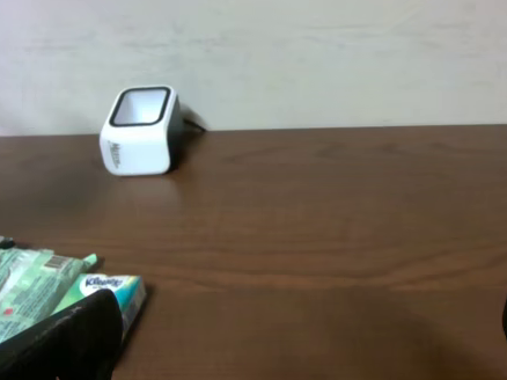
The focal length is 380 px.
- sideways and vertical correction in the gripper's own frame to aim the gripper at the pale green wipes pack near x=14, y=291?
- left 22.4 centimetres and down 12.1 centimetres
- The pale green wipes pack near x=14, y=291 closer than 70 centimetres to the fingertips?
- yes
